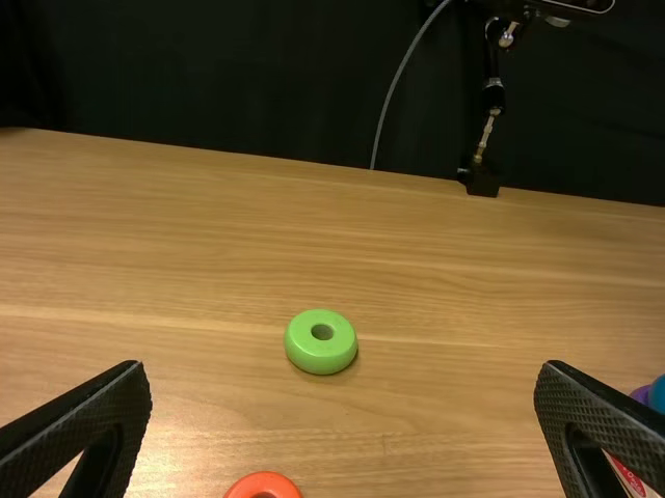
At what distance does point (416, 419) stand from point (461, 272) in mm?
194

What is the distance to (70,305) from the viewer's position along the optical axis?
301 millimetres

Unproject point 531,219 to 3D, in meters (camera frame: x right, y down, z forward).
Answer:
(0.267, -0.038, 0.554)

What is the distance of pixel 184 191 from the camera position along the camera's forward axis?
47.5 cm

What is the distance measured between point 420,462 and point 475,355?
0.110 meters

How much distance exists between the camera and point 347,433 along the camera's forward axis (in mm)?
248

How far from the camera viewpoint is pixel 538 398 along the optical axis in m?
0.080

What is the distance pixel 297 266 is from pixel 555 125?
55.0cm

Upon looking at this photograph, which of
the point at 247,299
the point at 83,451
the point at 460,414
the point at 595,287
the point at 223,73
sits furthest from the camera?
the point at 223,73

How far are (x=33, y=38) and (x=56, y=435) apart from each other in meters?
0.696

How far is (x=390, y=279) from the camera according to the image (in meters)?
0.390

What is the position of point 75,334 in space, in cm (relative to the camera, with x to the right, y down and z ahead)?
(-18.0, 6.1, 27.9)

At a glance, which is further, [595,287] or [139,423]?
[595,287]

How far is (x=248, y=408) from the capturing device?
0.828 ft

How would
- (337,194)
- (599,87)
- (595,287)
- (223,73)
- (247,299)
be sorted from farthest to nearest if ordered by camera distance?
(599,87), (223,73), (337,194), (595,287), (247,299)

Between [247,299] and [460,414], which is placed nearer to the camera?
[460,414]

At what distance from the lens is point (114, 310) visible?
30.3 centimetres

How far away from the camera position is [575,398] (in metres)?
0.069

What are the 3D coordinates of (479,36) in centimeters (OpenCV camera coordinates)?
(21.1, -31.0, 59.3)

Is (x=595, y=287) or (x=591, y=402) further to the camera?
(x=595, y=287)

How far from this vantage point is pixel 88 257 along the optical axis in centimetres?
34.8

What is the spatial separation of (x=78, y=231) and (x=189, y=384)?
8.45 inches

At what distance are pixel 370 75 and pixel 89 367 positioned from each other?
524 millimetres
